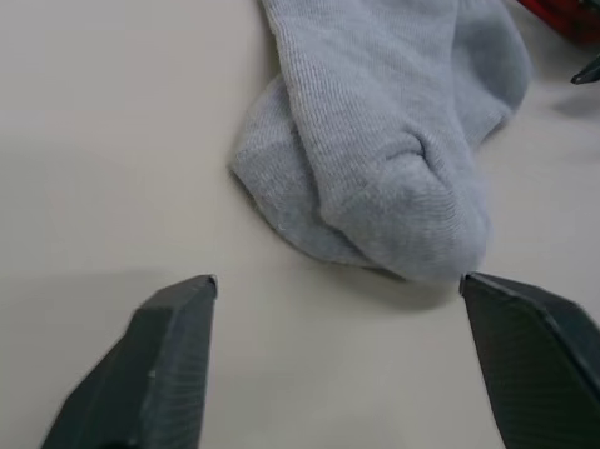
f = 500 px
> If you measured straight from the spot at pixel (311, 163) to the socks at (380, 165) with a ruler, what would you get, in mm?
20
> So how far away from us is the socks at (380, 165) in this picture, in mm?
131
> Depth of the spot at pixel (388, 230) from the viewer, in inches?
5
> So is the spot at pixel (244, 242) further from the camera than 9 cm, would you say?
Yes.
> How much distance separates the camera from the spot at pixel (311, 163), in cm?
14
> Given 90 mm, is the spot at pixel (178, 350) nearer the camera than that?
Yes.
